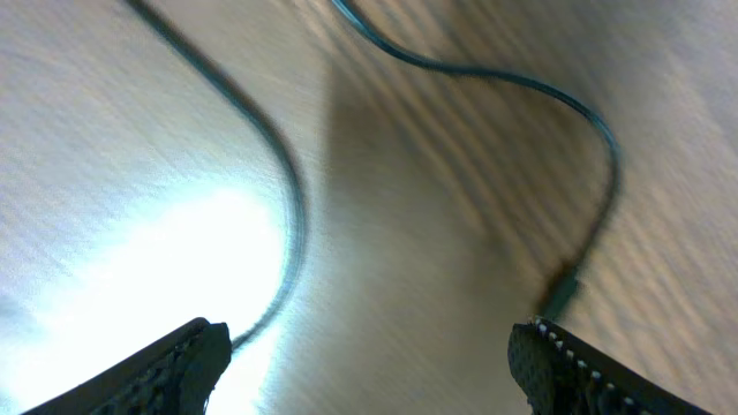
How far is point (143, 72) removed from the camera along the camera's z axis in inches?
6.60

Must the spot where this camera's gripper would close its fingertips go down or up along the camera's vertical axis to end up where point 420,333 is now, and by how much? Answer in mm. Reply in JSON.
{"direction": "down", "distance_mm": 36}

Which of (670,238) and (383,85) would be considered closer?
(383,85)

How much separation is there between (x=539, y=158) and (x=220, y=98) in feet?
0.534

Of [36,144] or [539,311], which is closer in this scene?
[36,144]

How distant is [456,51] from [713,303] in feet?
0.727

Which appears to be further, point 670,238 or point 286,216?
point 670,238

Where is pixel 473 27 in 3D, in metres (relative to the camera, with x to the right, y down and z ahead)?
(0.050, -0.089, 0.183)

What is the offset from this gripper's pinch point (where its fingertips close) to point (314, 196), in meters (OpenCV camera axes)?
(-0.028, -0.039, 0.091)

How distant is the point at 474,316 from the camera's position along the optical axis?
20.9 centimetres

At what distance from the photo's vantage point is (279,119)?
178mm

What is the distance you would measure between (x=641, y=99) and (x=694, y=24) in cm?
4.6

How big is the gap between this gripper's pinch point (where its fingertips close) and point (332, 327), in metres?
0.110

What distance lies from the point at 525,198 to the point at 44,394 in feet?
0.872

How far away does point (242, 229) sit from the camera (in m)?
0.185

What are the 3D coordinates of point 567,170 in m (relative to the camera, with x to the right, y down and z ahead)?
(0.106, -0.020, 0.201)

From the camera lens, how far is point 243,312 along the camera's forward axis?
19.2 cm

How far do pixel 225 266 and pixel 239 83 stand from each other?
89 millimetres

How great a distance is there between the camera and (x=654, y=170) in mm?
208

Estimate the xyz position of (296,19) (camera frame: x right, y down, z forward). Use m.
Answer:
(-0.035, -0.087, 0.172)

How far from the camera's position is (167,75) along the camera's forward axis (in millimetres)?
169

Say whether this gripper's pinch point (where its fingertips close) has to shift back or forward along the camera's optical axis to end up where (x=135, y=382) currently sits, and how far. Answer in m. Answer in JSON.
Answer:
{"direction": "back", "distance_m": 0.031}

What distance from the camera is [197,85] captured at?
0.172m

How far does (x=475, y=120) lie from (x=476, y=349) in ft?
0.418

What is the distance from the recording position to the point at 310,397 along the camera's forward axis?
0.670 ft
